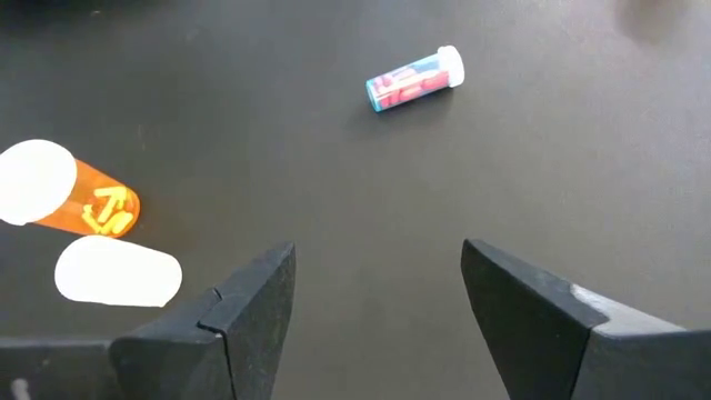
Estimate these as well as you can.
Q: In the wrist view, how should the gripper be shifted to sit in line with the white bottle at (117, 273)?
A: left: 130 millimetres; down: 43 millimetres
Q: Give the lateral move that would center the gripper on the orange bottle at (68, 206).
A: left: 164 millimetres
Q: Compute the distance along the gripper's forward axis from the finger tips to the white bottle at (117, 273).
A: 60 millimetres
Q: By how much should the gripper move forward to bring its tips level with the orange bottle at (68, 206)?
A: 82 millimetres
